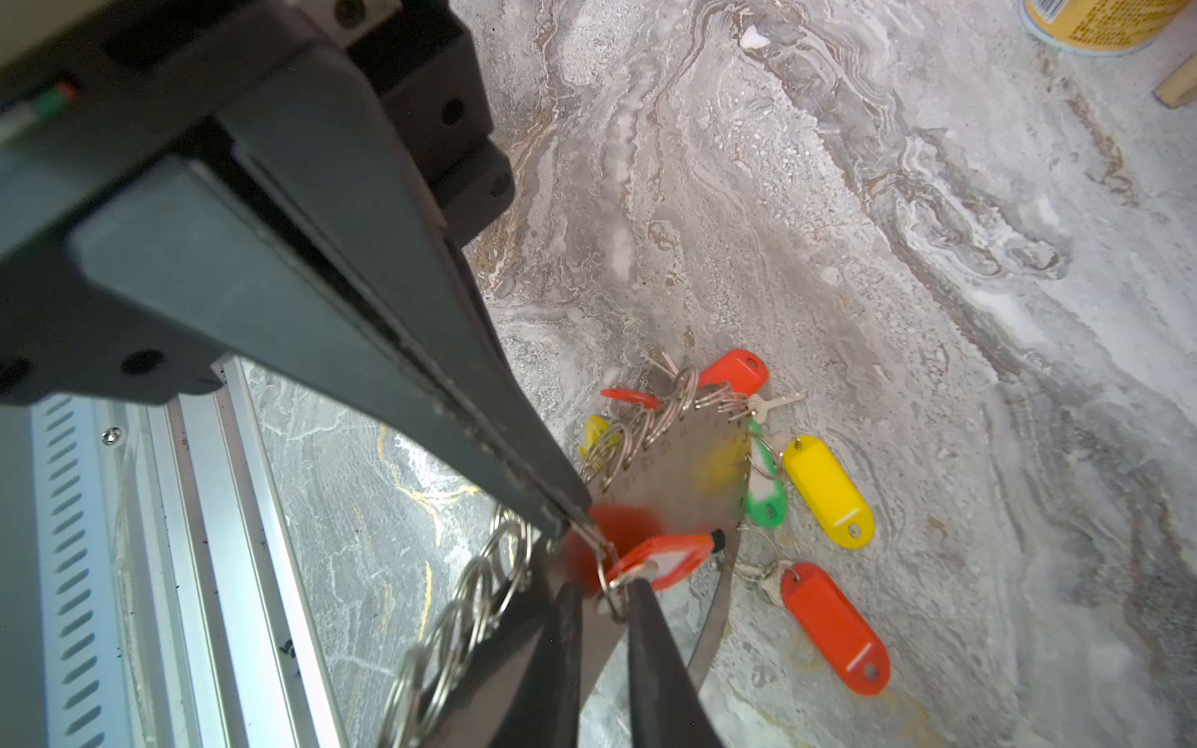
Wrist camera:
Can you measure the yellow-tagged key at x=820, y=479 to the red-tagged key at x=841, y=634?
~5.6 centimeters
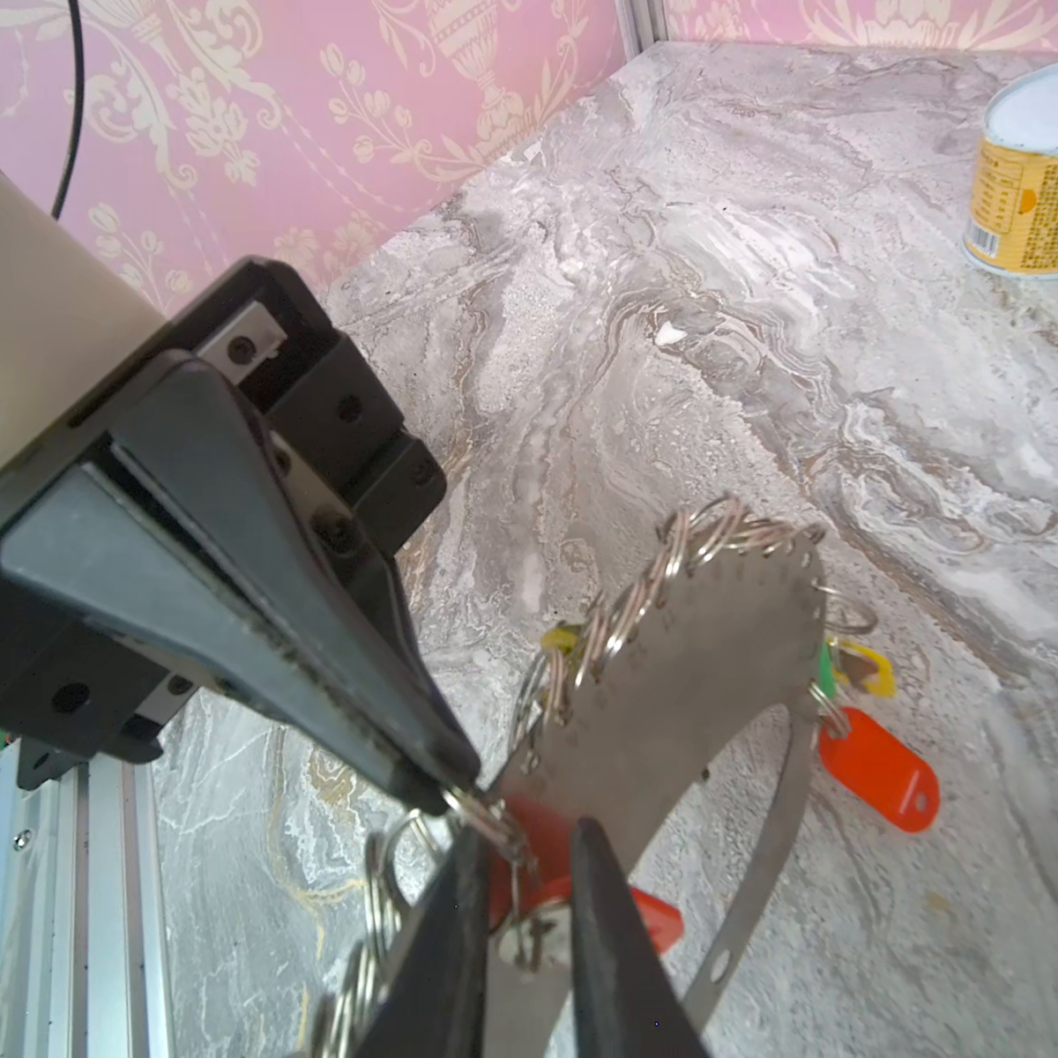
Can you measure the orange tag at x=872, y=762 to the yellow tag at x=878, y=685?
~2.8 centimeters
